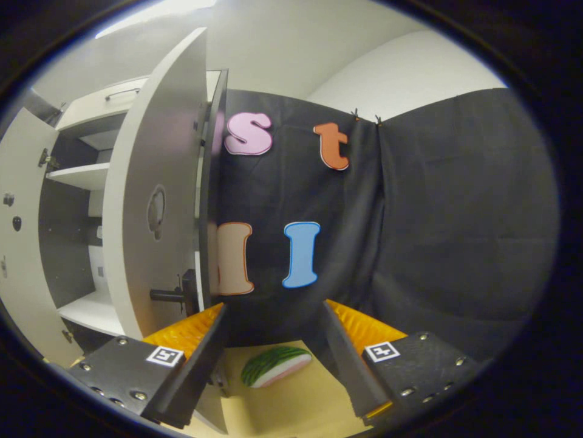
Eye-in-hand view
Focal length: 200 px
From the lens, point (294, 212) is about 78.4 centimeters away.
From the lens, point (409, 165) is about 81.9 centimeters away.
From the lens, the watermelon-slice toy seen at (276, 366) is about 48.2 centimeters away.
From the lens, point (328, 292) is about 84.1 centimeters away.
